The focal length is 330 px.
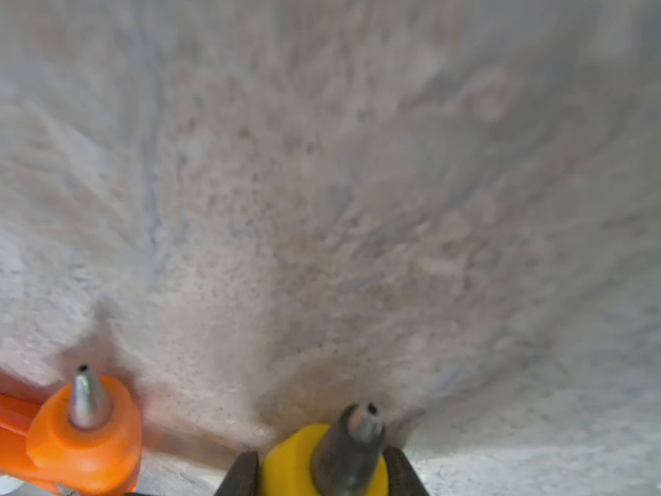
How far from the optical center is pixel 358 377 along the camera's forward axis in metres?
0.073

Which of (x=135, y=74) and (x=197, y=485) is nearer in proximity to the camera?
(x=135, y=74)

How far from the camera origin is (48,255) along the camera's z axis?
0.227 feet

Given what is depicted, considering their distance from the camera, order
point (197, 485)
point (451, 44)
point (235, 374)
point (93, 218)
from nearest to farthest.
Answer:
point (451, 44)
point (93, 218)
point (235, 374)
point (197, 485)

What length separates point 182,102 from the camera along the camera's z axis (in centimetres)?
4.5

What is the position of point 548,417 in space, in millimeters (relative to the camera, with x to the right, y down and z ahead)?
(46, 33, 68)

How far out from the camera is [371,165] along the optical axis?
4.5cm

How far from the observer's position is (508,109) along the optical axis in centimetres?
3.9

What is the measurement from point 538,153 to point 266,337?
2.24 inches

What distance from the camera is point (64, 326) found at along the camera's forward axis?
87 millimetres

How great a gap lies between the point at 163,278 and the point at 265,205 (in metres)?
0.030

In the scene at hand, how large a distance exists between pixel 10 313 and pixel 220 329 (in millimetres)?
67

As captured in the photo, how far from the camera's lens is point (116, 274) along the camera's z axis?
0.068 metres

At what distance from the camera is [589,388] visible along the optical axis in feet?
0.200

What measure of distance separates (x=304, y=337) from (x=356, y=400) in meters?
0.024

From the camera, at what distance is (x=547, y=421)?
0.069m

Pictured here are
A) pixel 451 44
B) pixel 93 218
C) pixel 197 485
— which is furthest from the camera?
pixel 197 485

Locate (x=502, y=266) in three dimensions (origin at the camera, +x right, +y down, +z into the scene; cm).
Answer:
(2.6, 0.3, 5.0)

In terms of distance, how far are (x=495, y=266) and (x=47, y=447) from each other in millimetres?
119

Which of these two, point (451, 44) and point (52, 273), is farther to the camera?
point (52, 273)

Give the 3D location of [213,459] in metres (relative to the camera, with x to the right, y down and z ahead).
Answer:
(-0.049, 0.083, 0.130)

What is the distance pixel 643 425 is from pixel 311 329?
67mm

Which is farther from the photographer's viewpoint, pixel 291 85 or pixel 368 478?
pixel 368 478
